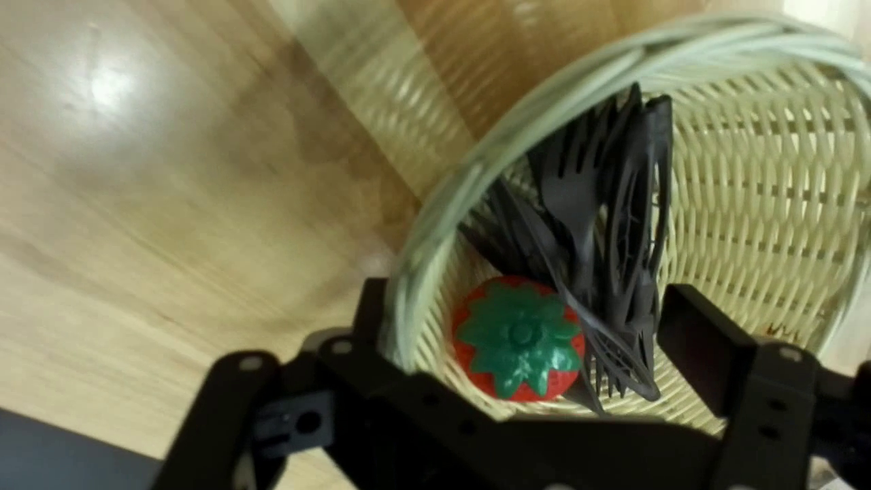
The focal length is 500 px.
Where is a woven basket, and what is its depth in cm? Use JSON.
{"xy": [763, 77], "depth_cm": 16.6}
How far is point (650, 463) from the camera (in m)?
0.08
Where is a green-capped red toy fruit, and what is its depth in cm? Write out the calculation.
Pixel: (518, 339)
Edges: (453, 338), (583, 338)
Size in the image = 583 - 453 = 130 px
Physical size ≈ 4.4 cm
Depth = focal length · physical size / size in the image = 500 · 4.4 / 130 = 16.9 cm
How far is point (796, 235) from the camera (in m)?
0.20
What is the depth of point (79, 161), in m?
0.14
